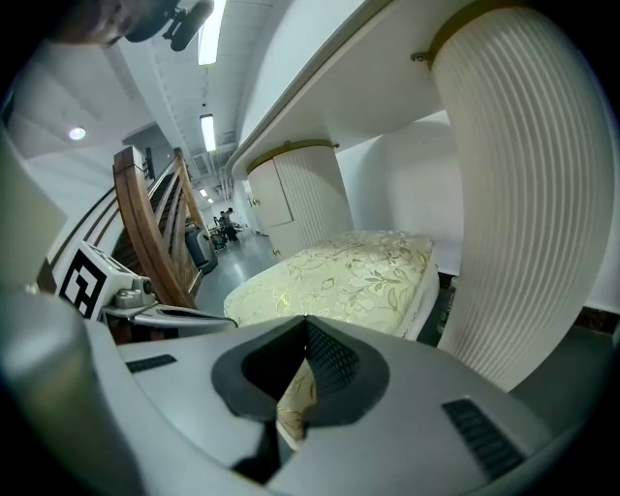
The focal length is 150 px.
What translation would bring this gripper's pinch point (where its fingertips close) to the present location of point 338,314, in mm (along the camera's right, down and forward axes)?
(35, 14, 24)

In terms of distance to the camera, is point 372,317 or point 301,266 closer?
point 372,317

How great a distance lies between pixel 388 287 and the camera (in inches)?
5.53

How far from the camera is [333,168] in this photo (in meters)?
0.51

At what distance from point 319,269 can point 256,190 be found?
47.2 cm

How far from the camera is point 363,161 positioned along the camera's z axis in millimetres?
746

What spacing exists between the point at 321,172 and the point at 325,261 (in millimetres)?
392

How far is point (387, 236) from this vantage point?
24.2 centimetres

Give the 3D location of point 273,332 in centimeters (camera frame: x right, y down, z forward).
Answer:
(-2.1, 5.2, 7.7)

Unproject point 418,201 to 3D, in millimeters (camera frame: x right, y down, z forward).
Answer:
(514, -203, 579)

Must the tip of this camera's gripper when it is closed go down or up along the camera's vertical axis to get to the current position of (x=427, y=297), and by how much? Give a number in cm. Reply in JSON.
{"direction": "down", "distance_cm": 3.7}

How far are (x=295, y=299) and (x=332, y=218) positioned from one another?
0.42m

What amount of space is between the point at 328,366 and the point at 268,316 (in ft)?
0.36

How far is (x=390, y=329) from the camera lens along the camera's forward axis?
0.369ft

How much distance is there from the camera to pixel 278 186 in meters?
0.51

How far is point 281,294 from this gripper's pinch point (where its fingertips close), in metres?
0.09

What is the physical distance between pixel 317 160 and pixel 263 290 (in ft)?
1.55

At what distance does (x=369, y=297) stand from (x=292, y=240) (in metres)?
0.48

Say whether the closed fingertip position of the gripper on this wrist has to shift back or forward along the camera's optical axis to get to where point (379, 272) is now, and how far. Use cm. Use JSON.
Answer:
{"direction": "forward", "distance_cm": 5.8}

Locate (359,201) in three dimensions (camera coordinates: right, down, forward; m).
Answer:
(0.321, -0.275, 0.882)

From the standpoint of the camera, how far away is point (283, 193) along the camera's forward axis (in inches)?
20.32

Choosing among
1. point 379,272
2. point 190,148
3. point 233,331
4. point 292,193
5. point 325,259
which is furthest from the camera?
point 190,148

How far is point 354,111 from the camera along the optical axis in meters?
0.28

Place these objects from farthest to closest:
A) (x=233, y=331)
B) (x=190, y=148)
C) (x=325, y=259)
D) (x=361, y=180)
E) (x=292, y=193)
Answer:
(x=190, y=148)
(x=361, y=180)
(x=292, y=193)
(x=325, y=259)
(x=233, y=331)

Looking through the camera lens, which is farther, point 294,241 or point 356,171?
point 356,171

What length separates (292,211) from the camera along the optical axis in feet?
1.79
